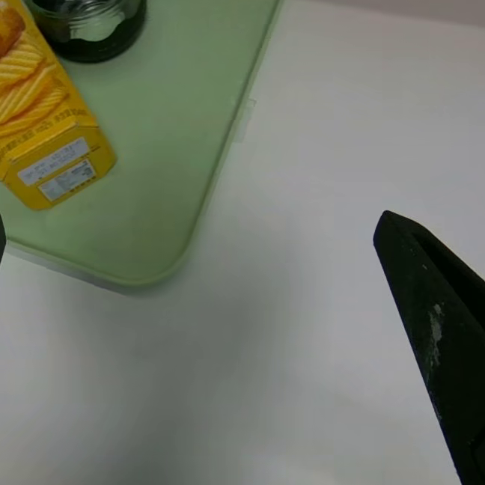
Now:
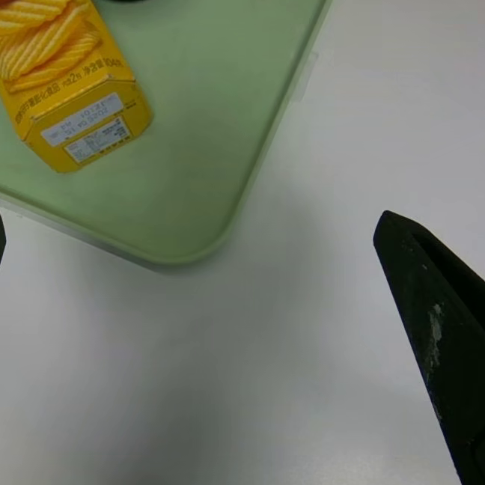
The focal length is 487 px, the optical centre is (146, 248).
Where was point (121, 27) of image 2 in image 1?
[84, 84]
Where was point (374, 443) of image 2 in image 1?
[325, 433]
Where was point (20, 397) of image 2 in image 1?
[2, 418]
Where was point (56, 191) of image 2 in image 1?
[31, 227]
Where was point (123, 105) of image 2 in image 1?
[88, 148]
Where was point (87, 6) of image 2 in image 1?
[55, 66]
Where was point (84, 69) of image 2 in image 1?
[54, 117]
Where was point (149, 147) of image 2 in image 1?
[113, 184]
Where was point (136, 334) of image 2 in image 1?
[109, 351]
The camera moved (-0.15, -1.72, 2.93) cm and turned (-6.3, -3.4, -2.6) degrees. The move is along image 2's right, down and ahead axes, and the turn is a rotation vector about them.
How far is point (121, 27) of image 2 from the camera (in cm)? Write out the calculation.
Same point in image 1: (84, 84)
Lens distortion: small
With the camera's turn undone = (84, 84) rotated by (6.3, 3.4, 2.6) degrees = (120, 21)
Shift in y = 21 - 27 = -6 px, too small to triangulate
Depth by eye ≈ 28.4 cm
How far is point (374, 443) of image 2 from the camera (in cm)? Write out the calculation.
Same point in image 1: (325, 433)
Lens distortion: small
With the camera's turn undone = (325, 433) rotated by (6.3, 3.4, 2.6) degrees = (344, 386)
Shift in y = 386 - 443 = -57 px
Pixels from centre = 386 - 248 = 138 px
Depth = (focal length × move down - pixels from centre × move ahead) / shift = (487 × (-1.72) - 138 × 2.93) / (-57) = (-837.64 - 404.34) / (-57) = -1241.98 / (-57) = 21.8 cm
